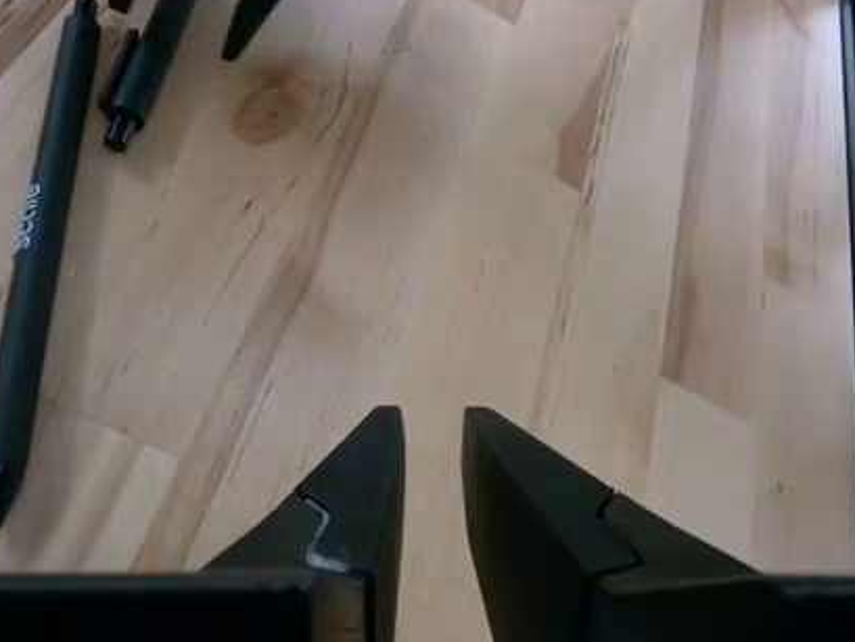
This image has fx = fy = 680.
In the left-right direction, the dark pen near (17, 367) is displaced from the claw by nine centimetres to the left.
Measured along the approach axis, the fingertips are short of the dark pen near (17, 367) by four centimetres.
